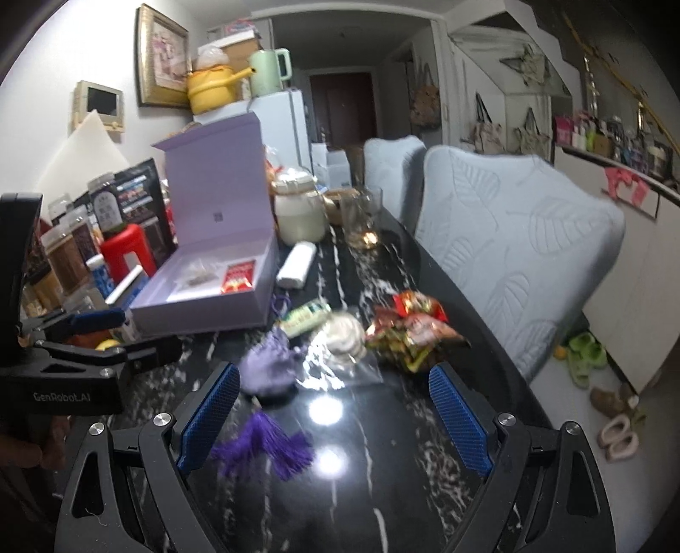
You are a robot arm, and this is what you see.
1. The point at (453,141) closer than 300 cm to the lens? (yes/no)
yes
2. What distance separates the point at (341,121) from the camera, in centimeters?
I'd say 328.4 cm.
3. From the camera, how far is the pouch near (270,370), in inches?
Close to 9.4 in.
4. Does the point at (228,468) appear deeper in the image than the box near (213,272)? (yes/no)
no
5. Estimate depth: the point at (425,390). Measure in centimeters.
Roughly 23.3 cm.
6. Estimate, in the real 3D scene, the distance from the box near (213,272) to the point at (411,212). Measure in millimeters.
It comes to 500 mm.
